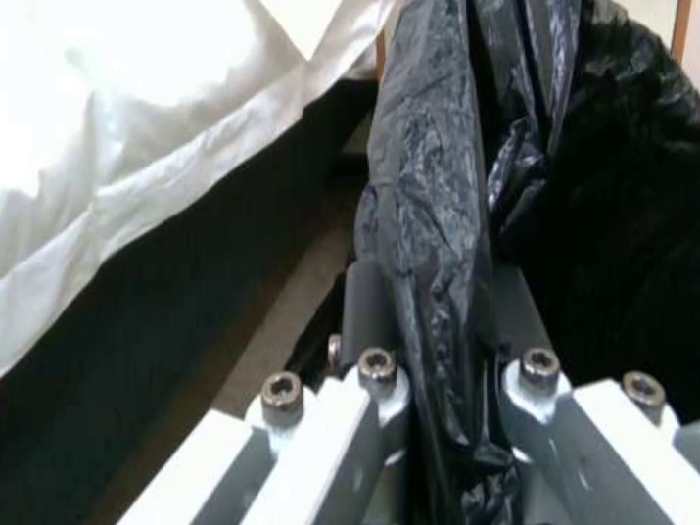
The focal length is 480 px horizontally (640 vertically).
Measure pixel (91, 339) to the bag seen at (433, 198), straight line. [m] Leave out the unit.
0.328
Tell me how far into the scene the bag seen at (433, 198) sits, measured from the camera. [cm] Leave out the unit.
10.9
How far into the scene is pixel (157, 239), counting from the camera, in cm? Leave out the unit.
40.7
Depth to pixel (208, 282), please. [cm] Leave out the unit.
49.1
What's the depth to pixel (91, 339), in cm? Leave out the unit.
35.8
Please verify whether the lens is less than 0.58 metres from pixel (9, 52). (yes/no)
yes
